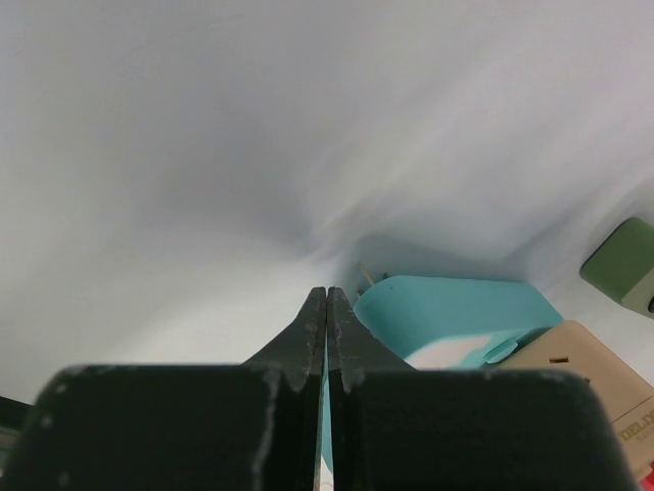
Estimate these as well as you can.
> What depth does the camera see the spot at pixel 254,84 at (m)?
0.117 meters
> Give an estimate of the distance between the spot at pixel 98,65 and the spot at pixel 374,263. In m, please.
0.121 meters
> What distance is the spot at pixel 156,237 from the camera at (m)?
0.134 meters
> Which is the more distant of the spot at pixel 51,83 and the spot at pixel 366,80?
the spot at pixel 366,80
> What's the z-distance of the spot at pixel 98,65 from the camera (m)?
0.101 meters
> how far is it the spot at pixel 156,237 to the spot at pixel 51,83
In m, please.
0.052 meters
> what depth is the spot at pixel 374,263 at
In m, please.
0.176 meters
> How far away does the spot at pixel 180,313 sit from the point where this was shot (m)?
0.156 meters
